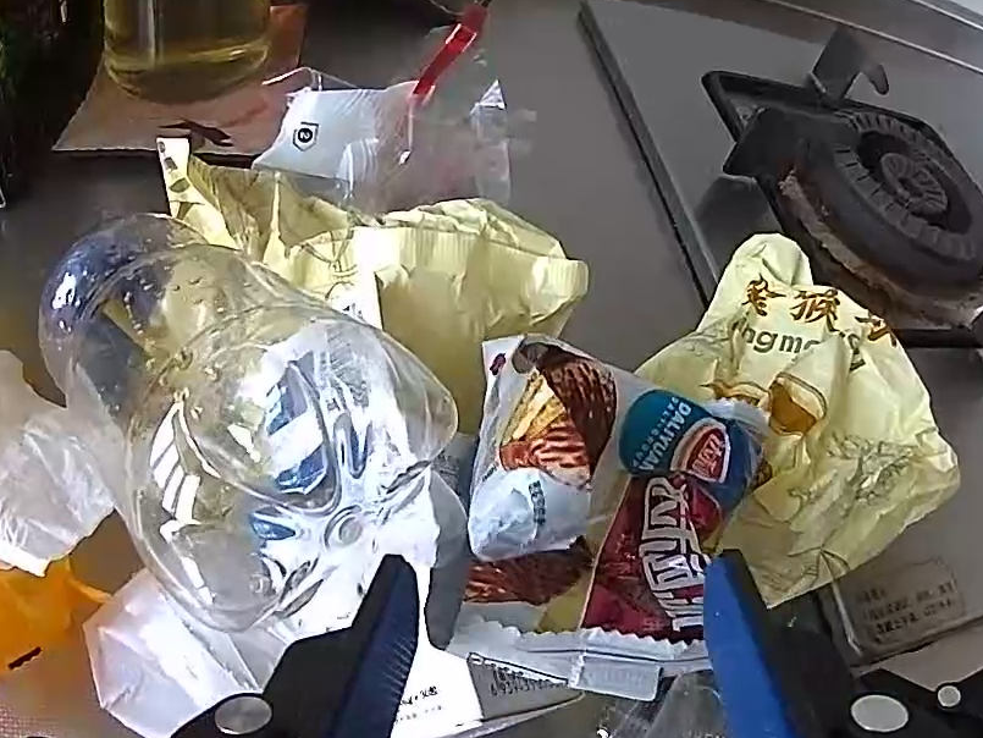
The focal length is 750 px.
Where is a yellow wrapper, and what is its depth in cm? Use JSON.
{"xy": [861, 463], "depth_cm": 20.4}
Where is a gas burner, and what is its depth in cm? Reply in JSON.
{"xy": [888, 215], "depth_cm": 33.3}
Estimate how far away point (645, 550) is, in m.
0.156
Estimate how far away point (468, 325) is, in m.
0.201
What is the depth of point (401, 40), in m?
0.355
